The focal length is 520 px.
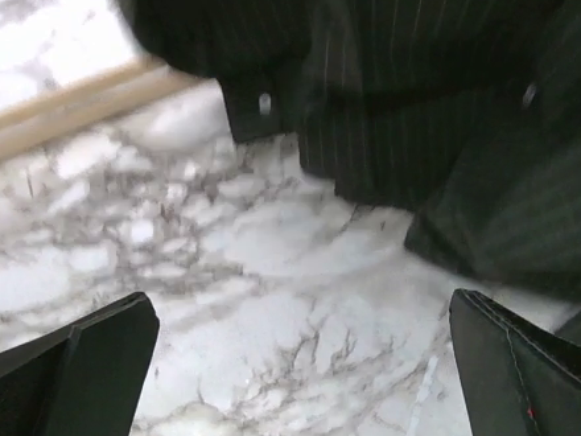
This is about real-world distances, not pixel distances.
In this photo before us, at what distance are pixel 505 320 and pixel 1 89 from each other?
0.54 m

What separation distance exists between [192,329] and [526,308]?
0.827 ft

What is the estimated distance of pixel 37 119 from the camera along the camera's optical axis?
0.46 metres

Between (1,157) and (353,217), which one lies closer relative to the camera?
(353,217)

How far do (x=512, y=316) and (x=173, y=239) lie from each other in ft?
1.13

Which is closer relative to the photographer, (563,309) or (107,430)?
(107,430)

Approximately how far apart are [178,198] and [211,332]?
0.397ft

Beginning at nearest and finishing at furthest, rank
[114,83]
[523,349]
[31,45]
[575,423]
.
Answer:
[575,423]
[523,349]
[114,83]
[31,45]

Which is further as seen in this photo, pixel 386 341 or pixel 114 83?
pixel 114 83

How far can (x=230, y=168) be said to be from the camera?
1.497ft

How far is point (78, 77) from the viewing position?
51.7 cm

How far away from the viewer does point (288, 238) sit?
421 millimetres

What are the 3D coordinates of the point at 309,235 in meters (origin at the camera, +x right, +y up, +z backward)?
(0.016, -0.015, -0.420)

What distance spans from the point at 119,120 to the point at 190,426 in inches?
11.04

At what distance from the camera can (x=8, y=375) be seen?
0.09m

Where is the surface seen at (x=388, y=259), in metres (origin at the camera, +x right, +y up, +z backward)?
(0.078, -0.033, -0.406)

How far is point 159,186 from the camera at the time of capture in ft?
1.48

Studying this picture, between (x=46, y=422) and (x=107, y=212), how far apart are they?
370mm

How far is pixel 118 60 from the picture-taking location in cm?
52.5

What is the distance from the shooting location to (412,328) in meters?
0.38

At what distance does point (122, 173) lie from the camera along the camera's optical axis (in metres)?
0.46

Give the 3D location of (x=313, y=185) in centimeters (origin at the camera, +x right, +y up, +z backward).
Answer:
(2.0, 2.7, -44.2)

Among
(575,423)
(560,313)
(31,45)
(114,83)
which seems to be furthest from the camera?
(31,45)
